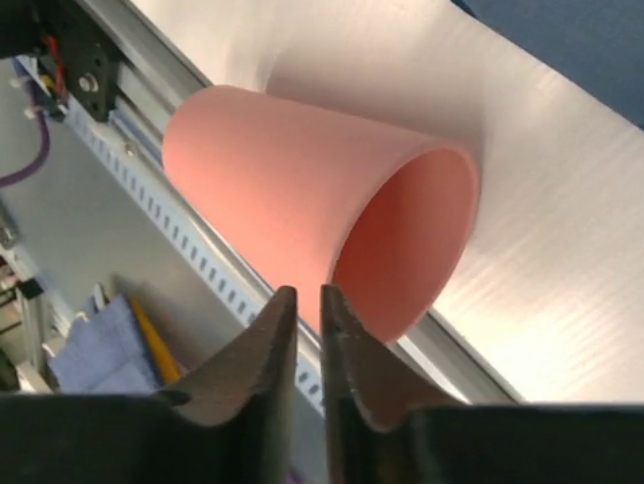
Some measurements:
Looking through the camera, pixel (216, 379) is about 8.3 cm away.
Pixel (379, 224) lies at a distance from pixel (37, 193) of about 48.9 cm.
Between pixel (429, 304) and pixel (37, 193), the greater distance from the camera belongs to pixel (37, 193).
